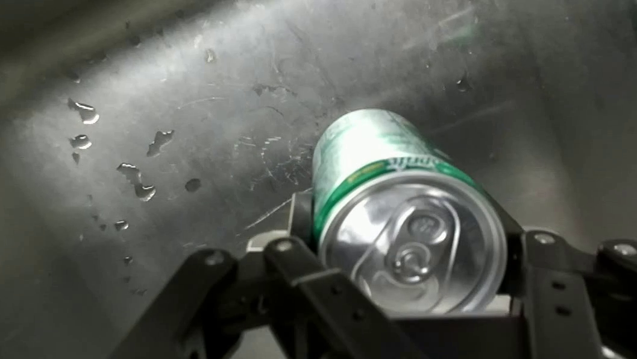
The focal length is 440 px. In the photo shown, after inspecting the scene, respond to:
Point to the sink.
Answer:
(208,107)

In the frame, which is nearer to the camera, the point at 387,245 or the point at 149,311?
the point at 149,311

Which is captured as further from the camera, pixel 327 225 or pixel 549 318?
pixel 327 225

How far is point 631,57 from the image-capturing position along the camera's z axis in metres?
0.198

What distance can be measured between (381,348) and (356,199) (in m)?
0.056

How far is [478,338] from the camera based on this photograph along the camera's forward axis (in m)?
0.092

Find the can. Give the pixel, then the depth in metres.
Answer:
(381, 144), 0.151 metres

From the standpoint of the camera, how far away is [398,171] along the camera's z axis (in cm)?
12.9

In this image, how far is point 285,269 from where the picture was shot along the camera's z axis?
0.367 feet

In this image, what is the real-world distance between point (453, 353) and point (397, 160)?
0.060 metres

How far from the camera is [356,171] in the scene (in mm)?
135

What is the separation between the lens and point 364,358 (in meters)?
0.076

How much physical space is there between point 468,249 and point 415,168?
29mm

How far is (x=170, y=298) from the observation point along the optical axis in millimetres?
101

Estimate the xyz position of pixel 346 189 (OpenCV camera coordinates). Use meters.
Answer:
(0.008, 0.003, 0.131)

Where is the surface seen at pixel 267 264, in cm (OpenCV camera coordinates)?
(-1.4, 2.3, 12.0)

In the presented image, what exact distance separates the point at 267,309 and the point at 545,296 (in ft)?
0.221

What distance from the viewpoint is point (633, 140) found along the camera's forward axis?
0.212 metres
